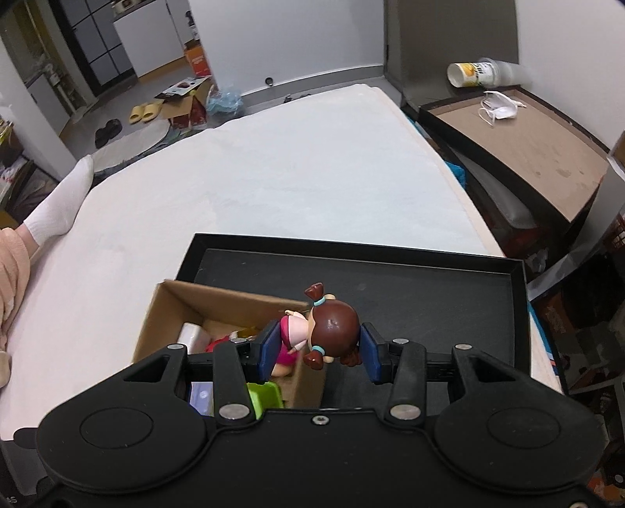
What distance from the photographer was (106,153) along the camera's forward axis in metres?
1.384

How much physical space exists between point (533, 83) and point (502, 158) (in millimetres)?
433

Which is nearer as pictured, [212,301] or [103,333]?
[212,301]

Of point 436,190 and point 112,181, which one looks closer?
point 436,190

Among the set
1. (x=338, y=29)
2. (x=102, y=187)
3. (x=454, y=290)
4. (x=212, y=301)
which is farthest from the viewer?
(x=338, y=29)

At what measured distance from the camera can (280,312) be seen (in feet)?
0.782

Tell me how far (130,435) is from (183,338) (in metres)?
0.260

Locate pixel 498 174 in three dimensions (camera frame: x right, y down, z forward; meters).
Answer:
(0.291, -0.139, 0.400)

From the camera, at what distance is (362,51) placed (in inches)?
50.24

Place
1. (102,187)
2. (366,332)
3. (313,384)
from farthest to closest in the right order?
(102,187) → (313,384) → (366,332)

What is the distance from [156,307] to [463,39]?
82.5cm

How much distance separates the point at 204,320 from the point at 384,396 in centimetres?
22.2

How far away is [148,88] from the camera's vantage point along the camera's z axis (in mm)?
1787

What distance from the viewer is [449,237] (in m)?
0.349

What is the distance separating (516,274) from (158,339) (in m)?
0.400

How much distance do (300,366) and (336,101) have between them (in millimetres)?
508

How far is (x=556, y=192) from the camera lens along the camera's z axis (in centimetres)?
38.1

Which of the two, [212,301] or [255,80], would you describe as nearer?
[212,301]

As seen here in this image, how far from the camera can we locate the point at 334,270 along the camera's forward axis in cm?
34.5

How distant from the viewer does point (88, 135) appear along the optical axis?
64.25 inches

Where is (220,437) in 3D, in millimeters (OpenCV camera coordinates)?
(-20, 36, 48)

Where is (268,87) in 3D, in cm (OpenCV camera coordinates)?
(-26.9, -89.2, 131.4)

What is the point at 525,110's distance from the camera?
0.534 meters
